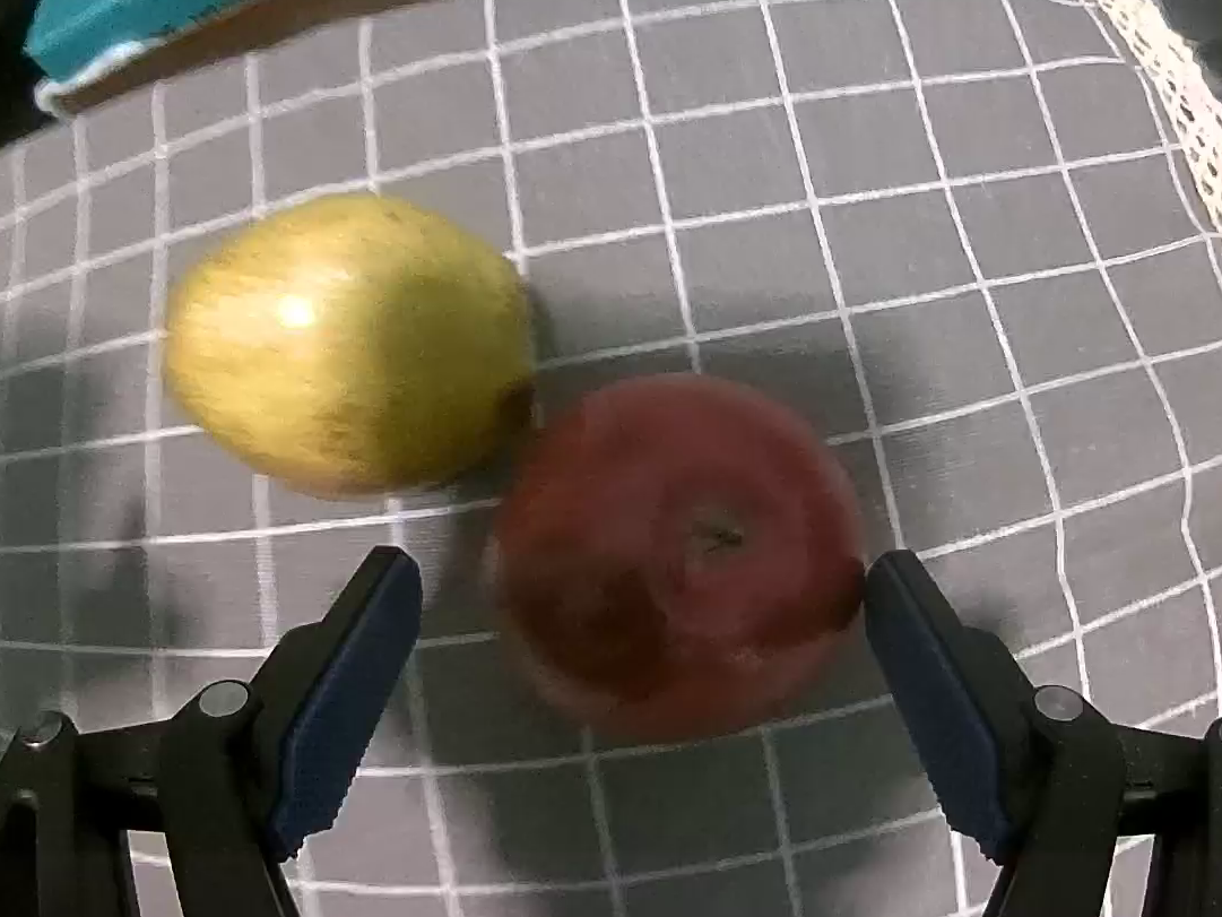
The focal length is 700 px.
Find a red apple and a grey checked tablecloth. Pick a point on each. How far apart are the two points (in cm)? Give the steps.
Red apple: pixel (674, 544), depth ≈ 10.2 cm
Grey checked tablecloth: pixel (899, 182), depth ≈ 18.0 cm
Gap in the image plane ≈ 10.4 cm
Depth gap = 18.0 − 10.2 = 7.8 cm
Total distance = √(gap in the image plane² + depth gap²) = √(10.4² + 7.8²) = 13.0 cm
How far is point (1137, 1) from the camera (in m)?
0.183
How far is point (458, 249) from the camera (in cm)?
12.6
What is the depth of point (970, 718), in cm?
7.0
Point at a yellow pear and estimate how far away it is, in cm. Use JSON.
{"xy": [352, 346], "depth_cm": 11.5}
